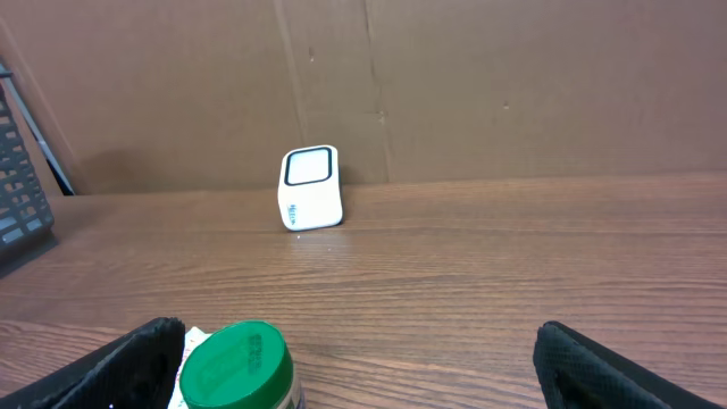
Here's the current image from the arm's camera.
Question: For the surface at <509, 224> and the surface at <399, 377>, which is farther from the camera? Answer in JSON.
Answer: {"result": "surface at <509, 224>"}

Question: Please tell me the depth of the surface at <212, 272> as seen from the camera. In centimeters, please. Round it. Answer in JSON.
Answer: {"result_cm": 48}

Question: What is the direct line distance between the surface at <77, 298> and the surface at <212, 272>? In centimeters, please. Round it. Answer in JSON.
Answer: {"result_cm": 18}

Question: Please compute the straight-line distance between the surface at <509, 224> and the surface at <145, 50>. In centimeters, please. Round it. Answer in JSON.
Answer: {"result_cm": 70}

